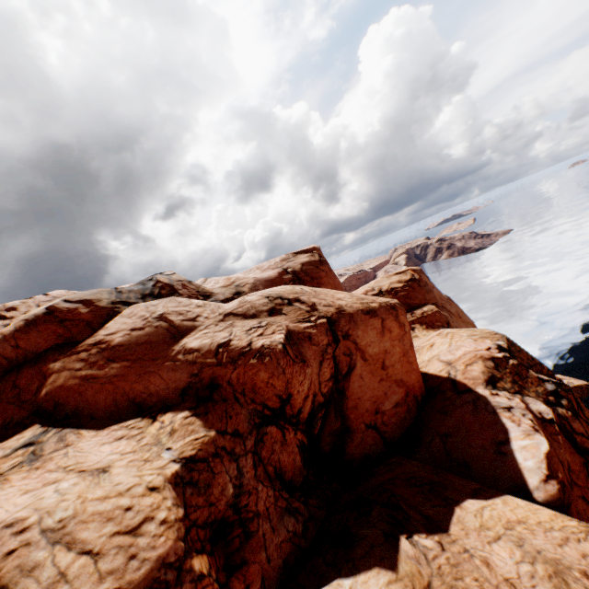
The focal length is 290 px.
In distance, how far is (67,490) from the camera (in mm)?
8875

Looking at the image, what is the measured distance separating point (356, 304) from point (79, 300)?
59.8ft

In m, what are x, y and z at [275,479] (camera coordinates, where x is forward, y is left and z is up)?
(13.25, 0.85, -8.30)

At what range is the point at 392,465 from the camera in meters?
15.2

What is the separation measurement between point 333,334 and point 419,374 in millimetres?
8531

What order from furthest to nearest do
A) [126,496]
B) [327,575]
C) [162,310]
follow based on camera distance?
[162,310]
[327,575]
[126,496]

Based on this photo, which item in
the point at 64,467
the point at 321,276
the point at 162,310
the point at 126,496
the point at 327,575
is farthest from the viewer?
the point at 321,276

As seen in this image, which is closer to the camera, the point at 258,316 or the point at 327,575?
the point at 327,575

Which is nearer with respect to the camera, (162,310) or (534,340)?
(162,310)

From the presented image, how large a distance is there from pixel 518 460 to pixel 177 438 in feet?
54.9

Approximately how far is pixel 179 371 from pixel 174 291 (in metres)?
7.92

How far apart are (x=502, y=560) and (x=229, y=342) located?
13775 millimetres

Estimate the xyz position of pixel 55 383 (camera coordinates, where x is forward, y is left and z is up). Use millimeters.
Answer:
(14242, 11550, -4295)

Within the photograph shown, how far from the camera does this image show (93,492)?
8.89m

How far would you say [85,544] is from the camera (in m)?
7.55

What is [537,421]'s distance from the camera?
55.5ft

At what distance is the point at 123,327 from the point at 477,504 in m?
19.5

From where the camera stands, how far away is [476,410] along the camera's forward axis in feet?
61.3

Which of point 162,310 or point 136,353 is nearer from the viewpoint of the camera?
point 136,353

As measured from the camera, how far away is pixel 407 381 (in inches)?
814

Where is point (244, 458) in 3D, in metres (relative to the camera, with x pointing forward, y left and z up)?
(12.76, 2.17, -7.12)

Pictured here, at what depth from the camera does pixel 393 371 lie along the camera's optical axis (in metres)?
20.3

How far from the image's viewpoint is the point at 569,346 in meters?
42.7
